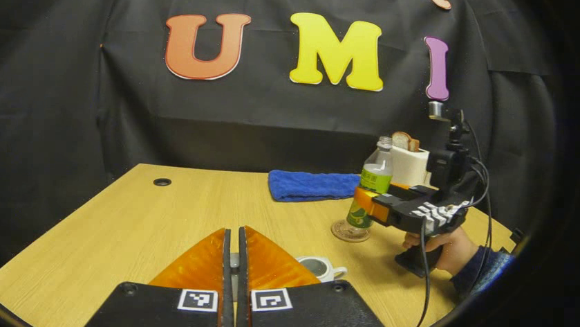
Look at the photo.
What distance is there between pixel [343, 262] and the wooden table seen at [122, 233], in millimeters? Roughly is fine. 398 mm
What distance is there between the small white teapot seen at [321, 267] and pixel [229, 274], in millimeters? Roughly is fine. 212 mm
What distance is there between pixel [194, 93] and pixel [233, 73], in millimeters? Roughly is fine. 151 mm
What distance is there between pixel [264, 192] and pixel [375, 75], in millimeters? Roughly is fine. 580 mm
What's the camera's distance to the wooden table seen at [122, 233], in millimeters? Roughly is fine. 298 mm
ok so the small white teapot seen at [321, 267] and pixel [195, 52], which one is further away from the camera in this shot pixel [195, 52]
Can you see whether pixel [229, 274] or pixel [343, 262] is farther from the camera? pixel [343, 262]
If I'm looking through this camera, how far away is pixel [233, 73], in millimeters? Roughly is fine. 645 mm
